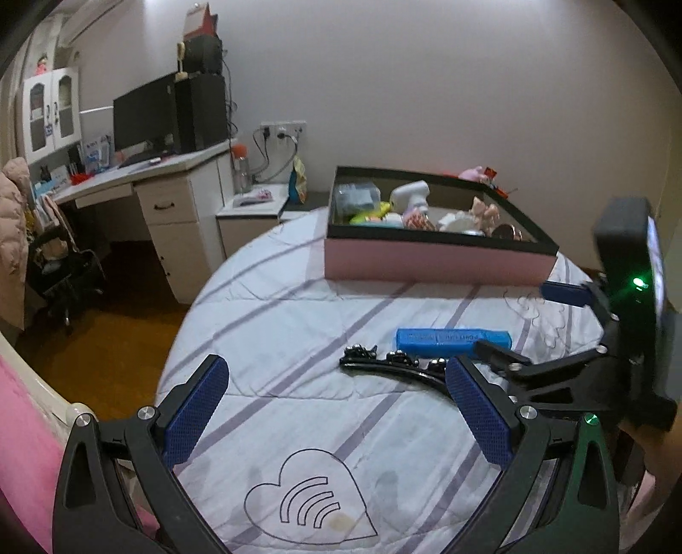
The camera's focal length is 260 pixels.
Which is nearer in depth, the blue oblong case located at (452, 339) or the spot at pixel (533, 295)?
blue oblong case located at (452, 339)
please estimate depth for the pink box located at (435, 260)
(in m)
0.242
In three-dimensional space, how far apart are the white desk located at (162, 200) and the pink box located at (435, 260)? (in m)
1.039
How far does the white desk located at (162, 200) lie from the point of view of this shot? (in m)
0.852
